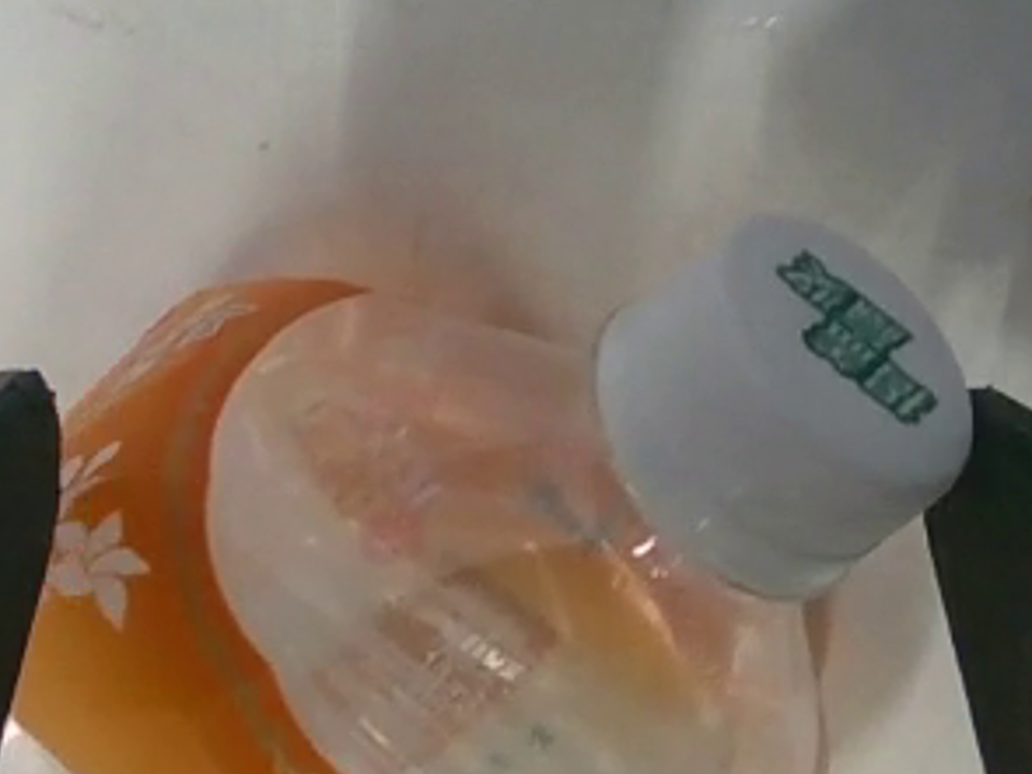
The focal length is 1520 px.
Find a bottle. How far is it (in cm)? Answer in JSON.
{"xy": [414, 744], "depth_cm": 14.1}
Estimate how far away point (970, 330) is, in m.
0.16
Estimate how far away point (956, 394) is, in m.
0.12
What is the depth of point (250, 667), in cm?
14.0
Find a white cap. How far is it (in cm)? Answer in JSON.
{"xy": [785, 408], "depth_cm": 11.7}
